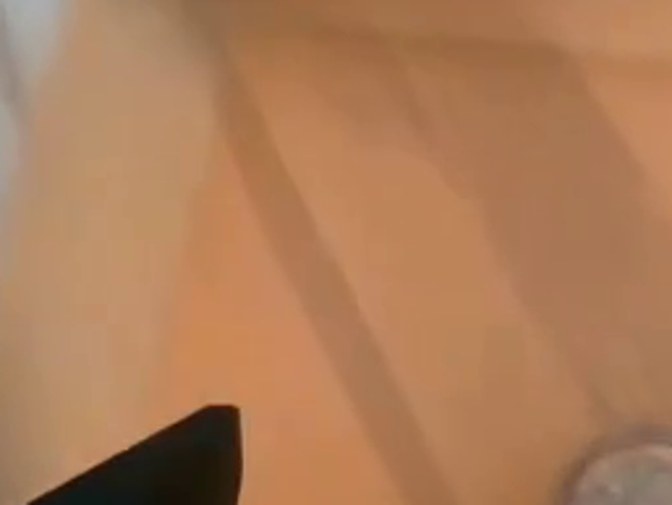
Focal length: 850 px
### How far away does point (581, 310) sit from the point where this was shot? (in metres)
Looks like 0.232 m.

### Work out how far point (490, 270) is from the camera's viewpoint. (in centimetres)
Point (490, 270) sits about 24.4 cm away.

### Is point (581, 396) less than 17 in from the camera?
yes

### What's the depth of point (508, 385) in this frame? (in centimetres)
The depth is 23.6 cm.

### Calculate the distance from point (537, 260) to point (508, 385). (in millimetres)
Just about 37 mm.

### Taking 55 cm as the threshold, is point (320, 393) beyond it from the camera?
no

